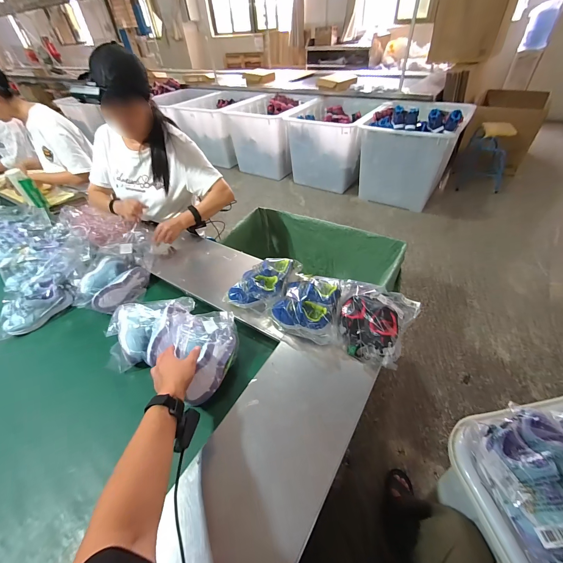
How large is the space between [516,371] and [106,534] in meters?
1.859

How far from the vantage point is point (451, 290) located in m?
1.822

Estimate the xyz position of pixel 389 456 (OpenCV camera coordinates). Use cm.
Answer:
(44.8, 72.9, 113.6)

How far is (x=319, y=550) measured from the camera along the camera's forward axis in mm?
510

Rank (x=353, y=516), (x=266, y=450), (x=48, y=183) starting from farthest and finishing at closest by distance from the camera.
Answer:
1. (x=48, y=183)
2. (x=353, y=516)
3. (x=266, y=450)

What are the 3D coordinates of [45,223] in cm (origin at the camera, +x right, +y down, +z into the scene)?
(-104.3, -25.5, 120.6)

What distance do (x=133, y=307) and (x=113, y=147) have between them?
0.675 m

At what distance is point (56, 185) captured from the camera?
1540 millimetres

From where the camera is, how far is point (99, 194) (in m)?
1.105

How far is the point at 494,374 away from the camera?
4.650 feet

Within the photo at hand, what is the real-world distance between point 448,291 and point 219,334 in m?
1.706

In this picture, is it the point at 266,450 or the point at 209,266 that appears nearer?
the point at 266,450

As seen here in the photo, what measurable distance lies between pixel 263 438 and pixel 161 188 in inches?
37.92

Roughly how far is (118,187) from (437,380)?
1709mm

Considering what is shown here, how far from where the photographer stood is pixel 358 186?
8.649ft

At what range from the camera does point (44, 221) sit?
4.032 ft

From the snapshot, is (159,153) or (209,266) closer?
(159,153)

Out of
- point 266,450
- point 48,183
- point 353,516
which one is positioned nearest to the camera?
point 266,450

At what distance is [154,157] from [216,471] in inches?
41.10

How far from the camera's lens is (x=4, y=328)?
78.4 centimetres

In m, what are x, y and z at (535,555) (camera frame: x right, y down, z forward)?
(0.445, 0.480, 0.478)

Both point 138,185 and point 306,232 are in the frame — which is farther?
point 306,232

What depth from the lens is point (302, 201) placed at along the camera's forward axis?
2.747 metres
